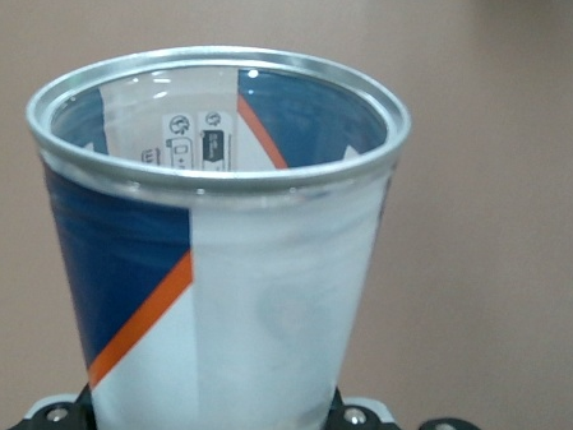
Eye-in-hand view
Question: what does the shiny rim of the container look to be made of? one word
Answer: metal

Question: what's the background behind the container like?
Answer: it's a plain brownish surface.

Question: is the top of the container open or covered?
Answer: it's open, and you can see down inside it.

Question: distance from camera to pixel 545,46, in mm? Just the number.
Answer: 379

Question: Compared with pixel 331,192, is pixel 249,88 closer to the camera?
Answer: No.

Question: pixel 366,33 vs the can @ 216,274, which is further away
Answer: pixel 366,33

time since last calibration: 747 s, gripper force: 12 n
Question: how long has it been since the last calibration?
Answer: 747 s

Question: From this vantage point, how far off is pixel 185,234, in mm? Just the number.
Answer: 82

